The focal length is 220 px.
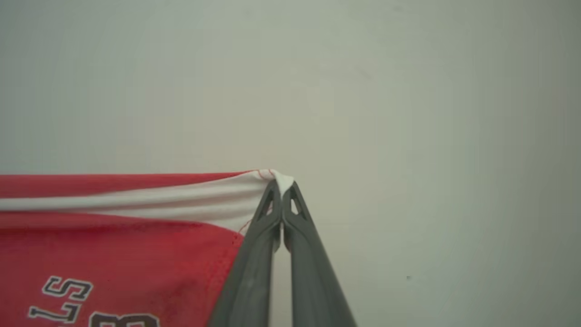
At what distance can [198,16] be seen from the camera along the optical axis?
0.354 meters

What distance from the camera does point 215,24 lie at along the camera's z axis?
35.5cm

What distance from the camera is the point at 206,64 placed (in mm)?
374

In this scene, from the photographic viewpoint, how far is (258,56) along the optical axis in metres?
0.368

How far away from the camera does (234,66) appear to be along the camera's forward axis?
0.370 metres
